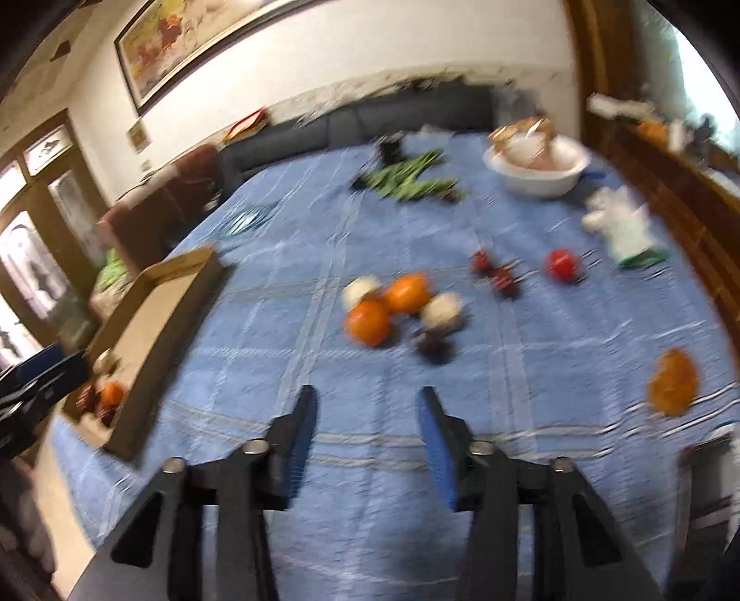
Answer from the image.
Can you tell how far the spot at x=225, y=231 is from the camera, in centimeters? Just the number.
48
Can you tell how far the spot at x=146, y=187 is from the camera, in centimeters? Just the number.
114
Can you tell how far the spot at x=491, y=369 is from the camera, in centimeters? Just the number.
18
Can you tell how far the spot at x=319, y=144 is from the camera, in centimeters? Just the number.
123
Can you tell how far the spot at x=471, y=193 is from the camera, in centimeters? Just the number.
34
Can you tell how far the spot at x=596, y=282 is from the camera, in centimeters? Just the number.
19
